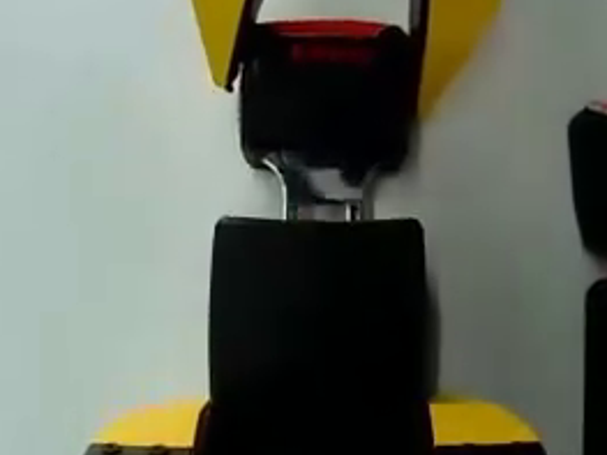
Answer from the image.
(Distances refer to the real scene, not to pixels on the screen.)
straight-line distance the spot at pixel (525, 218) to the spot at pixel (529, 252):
0.4 in
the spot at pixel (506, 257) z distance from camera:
5.6 in
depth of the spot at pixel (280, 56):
5.2 in
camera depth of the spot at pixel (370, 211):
5.7 in
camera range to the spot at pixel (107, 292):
5.7 in
